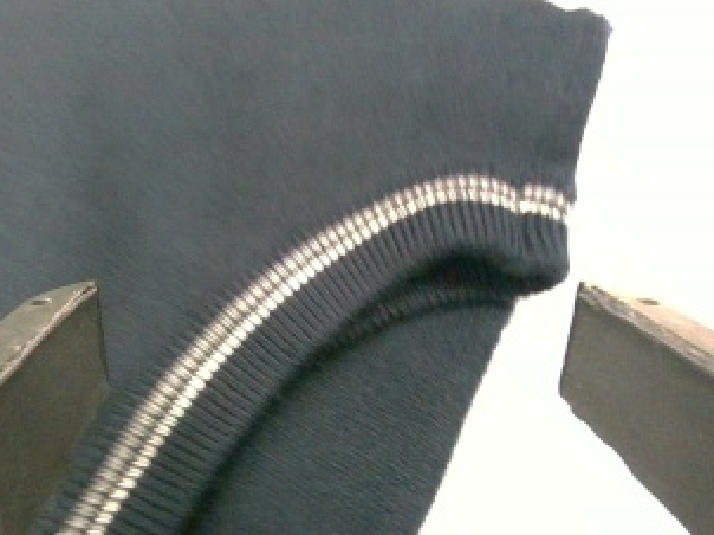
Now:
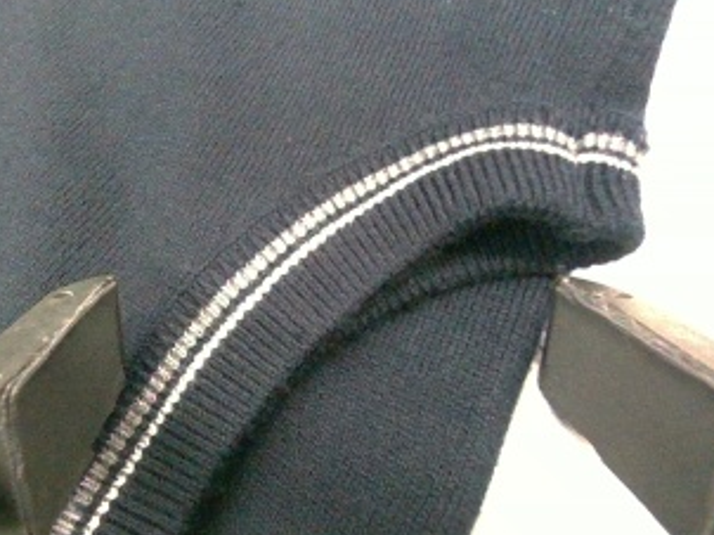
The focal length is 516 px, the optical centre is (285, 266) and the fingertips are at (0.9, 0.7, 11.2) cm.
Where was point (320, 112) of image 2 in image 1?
[309, 164]
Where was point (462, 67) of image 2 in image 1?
[427, 128]
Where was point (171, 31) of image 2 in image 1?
[184, 95]
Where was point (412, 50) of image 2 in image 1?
[387, 113]
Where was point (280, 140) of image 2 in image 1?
[275, 188]
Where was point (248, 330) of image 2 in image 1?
[248, 347]
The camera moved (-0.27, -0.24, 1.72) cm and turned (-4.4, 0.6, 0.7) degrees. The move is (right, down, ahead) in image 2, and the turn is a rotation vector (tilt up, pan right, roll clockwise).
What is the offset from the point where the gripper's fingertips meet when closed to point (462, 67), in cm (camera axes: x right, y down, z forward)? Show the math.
Match in image 1: (427, 128)
Lens distortion: small
Corrected for the turn = (427, 128) rotated by (4.4, -0.6, -0.7) degrees = (423, 83)
Parallax in x = 423 - 462 = -39 px
Pixels from centre = 423 - 285 = 138 px
Depth = (focal length * move right - pixels from centre * move ahead) / parallax = (516 * (-0.27) - 138 * 1.72) / (-39) = (-139.32 - 237.36) / (-39) = -376.68 / (-39) = 9.7 cm
Right of the camera = (x - centre x) * depth / focal length = (462 - 285) * 9.7 / 516 = 3.3 cm
Down from the camera = (y - centre y) * depth / focal length = (67 - 266) * 9.7 / 516 = -3.7 cm
Offset = (right, down, depth) - fingertips = (3.3, -3.7, 9.7) - (0.9, 0.7, 11.2) = (2.4, -4.4, -1.5) cm
Between the fingers? no
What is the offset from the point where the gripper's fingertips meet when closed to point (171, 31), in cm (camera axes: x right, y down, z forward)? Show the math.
Match in image 1: (184, 95)
Lens distortion: small
Corrected for the turn = (184, 95) rotated by (4.4, -0.6, -0.7) degrees = (173, 51)
Parallax in y = 51 - 31 = 20 px
Pixels from centre = 51 - 266 = -215 px
Depth = (focal length * move down - pixels from centre * move ahead) / parallax = (516 * (-0.24) - (-215) * 1.72) / 20 = (-123.84 - (-369.8)) / 20 = 245.96 / 20 = 12.3 cm
Right of the camera = (x - centre x) * depth / focal length = (171 - 285) * 12.3 / 516 = -2.7 cm
Down from the camera = (y - centre y) * depth / focal length = (31 - 266) * 12.3 / 516 = -5.6 cm
Offset = (right, down, depth) - fingertips = (-2.7, -5.6, 12.3) - (0.9, 0.7, 11.2) = (-3.6, -6.3, 1.1) cm
Between the fingers? no
